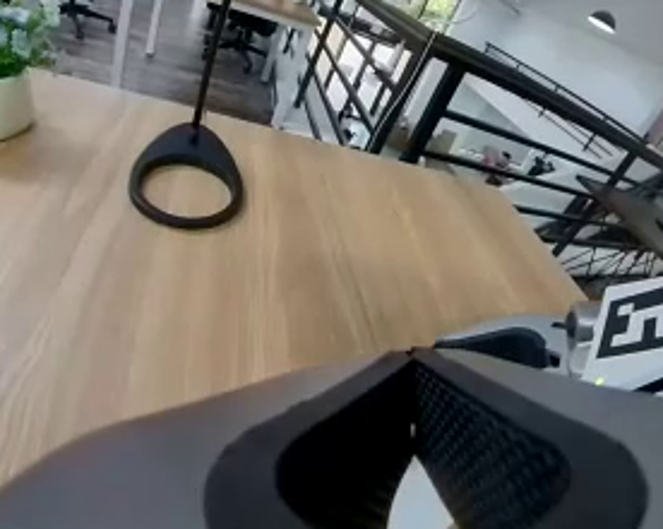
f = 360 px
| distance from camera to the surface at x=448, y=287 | 50.5 cm. |
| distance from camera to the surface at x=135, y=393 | 28.4 cm. |
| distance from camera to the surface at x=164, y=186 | 44.5 cm. |
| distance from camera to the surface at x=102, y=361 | 28.8 cm. |
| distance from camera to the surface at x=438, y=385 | 9.7 cm. |
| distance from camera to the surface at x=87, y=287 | 32.3 cm. |
